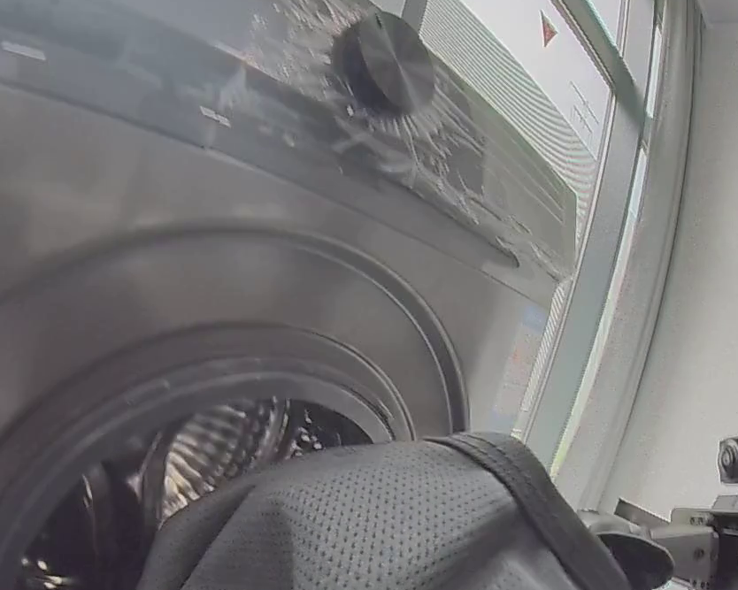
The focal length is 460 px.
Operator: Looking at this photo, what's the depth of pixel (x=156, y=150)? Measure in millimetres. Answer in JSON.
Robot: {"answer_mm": 174}
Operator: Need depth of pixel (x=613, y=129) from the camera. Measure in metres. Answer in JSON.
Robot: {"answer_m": 2.001}
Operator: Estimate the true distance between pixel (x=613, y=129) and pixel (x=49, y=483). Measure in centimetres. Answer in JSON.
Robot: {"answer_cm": 239.9}
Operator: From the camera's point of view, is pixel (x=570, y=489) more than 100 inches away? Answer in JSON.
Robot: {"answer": false}
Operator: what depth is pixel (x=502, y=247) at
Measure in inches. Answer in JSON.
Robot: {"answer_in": 13.8}
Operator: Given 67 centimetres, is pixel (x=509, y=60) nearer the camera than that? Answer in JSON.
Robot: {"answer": false}
